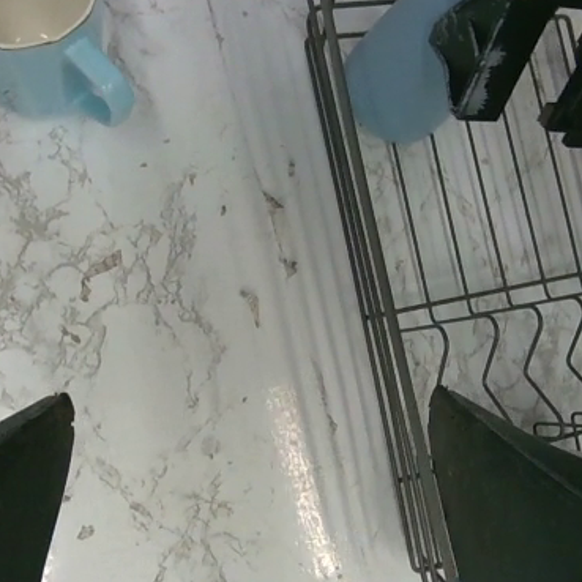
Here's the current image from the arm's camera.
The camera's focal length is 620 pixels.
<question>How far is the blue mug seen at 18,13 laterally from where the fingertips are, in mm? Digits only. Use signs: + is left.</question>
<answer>128</answer>
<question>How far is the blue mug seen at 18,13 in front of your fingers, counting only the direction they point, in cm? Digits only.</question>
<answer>26.6</answer>
